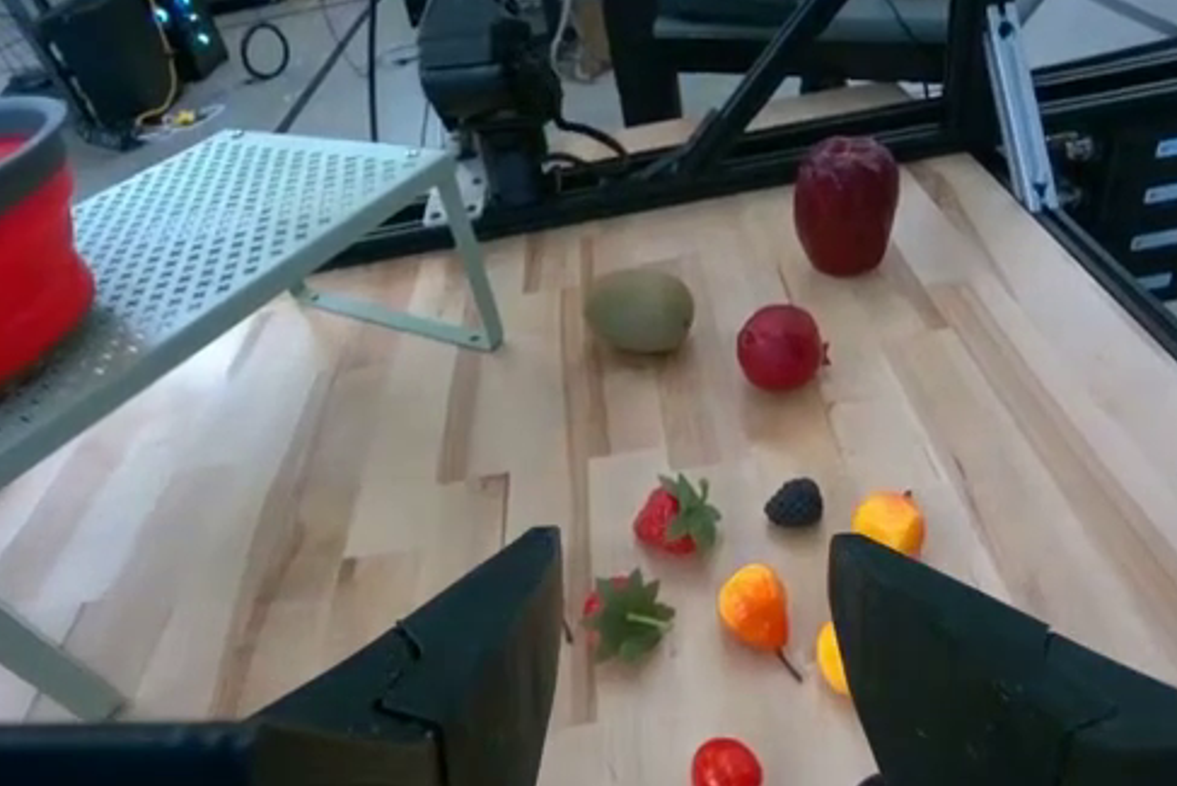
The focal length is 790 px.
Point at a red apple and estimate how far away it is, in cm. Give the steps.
Pixel: (847, 175)
Edges: (845, 139), (845, 274)
Size in the image = 274 − 139 = 135 px
Physical size ≈ 8.4 cm
Distance = focal length × physical size / size in the image = 790 × 8.4 / 135 = 49.2 cm
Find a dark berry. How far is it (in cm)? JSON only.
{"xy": [793, 511], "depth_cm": 36.2}
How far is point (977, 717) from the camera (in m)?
0.070
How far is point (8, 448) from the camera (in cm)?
29.0
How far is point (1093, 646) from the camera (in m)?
0.302
